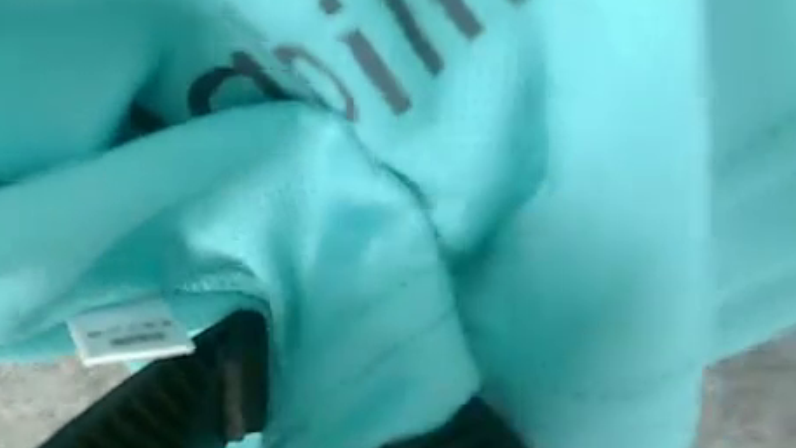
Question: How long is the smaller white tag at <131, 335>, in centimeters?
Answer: 1.5cm.

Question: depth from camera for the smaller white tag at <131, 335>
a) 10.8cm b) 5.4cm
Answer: a)

